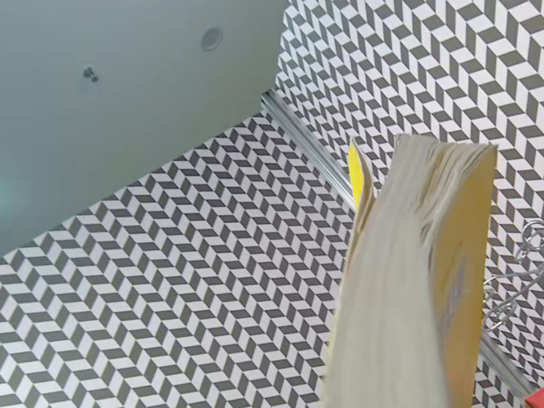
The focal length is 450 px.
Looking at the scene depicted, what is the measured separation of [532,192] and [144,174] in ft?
2.380

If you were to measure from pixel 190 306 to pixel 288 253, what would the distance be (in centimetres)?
21.3

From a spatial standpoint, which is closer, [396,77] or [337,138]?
[396,77]

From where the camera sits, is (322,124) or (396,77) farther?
(322,124)

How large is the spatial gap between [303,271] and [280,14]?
467mm

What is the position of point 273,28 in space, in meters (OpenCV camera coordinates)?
(0.015, -0.312, 0.947)

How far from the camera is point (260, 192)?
0.984 metres

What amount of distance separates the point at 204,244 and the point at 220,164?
179mm

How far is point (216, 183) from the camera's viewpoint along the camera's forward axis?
38.87 inches

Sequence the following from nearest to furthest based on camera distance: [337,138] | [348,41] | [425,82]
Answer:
[425,82] < [348,41] < [337,138]

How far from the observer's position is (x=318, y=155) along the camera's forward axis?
1029mm

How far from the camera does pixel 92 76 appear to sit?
77.8 cm

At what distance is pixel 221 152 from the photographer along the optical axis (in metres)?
1.025

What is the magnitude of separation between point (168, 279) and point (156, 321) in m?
0.078

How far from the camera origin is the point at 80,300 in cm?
86.0

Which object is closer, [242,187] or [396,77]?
[396,77]

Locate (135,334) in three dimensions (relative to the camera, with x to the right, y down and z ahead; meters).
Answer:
(-0.236, 0.223, 0.834)

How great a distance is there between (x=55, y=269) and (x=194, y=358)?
0.958 feet

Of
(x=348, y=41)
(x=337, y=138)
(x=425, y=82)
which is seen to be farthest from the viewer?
(x=337, y=138)

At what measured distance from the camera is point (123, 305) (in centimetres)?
85.8

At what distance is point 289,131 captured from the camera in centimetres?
105.7

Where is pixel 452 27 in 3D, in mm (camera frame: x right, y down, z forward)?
(258, -229, 631)

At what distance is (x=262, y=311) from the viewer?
863 millimetres
